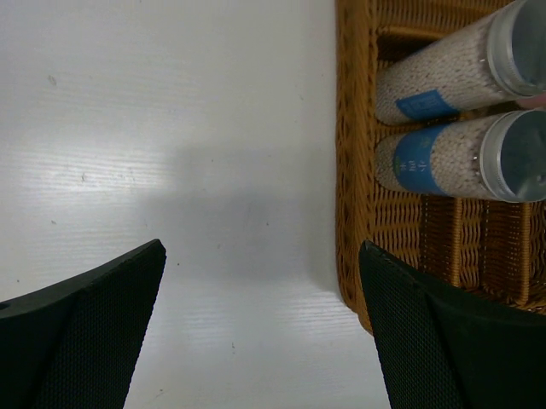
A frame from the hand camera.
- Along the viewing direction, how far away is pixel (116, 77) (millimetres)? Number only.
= 279
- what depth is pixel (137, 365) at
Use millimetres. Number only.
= 305
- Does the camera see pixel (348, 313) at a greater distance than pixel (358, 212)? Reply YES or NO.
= YES
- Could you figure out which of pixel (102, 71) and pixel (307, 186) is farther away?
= pixel (307, 186)
